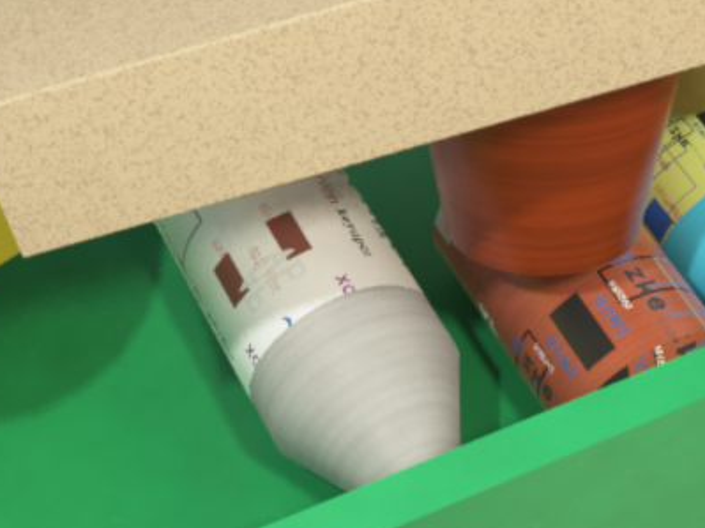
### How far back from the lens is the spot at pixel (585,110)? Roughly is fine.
0.45 meters.

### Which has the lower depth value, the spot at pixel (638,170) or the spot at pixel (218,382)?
The spot at pixel (638,170).

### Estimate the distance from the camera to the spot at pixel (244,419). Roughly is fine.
0.55 meters.

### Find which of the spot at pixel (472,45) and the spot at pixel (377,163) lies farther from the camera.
The spot at pixel (377,163).

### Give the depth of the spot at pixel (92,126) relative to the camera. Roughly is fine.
0.38 meters.

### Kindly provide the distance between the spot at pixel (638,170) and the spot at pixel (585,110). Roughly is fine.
0.04 meters.

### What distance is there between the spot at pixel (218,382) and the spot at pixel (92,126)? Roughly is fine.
0.19 meters.

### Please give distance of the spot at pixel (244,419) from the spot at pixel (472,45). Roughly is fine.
0.20 meters.

